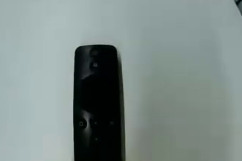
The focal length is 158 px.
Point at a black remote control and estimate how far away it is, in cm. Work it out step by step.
Pixel: (97, 128)
Endpoints: (74, 133), (123, 130)
Size in the image = √((123 - 74)² + (133 - 130)²) = 49 px
Real size ≈ 3.7 cm
Depth = focal length × real size / size in the image = 158 × 3.7 / 49 = 11.9 cm
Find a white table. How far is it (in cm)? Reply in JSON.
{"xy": [3, 46], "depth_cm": 15.7}
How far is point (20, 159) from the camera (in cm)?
12.7
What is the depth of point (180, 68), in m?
0.142
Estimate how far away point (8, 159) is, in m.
0.127
